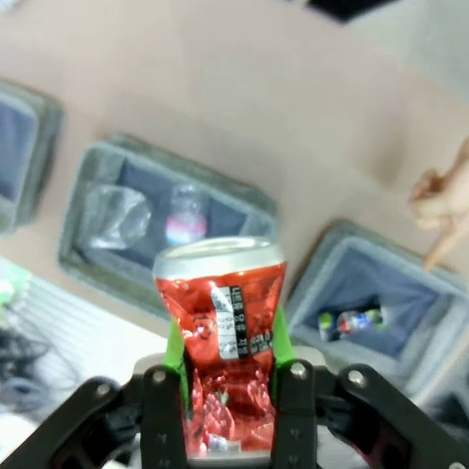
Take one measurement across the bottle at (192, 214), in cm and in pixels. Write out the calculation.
Actual size ≈ 5.4 cm
Edge pixels: (169, 214), (206, 215)
Size in the image = √((206 − 169)² + (215 − 214)²) = 37 px
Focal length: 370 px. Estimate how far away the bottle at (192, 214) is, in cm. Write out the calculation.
Distance = focal length × actual size ÷ size in the image = 370 × 5.4 ÷ 37 = 54.0 cm
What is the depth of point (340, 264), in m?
0.559
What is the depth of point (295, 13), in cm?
45.0
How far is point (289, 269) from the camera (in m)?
0.578
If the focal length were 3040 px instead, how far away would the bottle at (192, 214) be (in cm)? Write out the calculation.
Distance = focal length × actual size ÷ size in the image = 3040 × 5.4 ÷ 37 = 443.7 cm
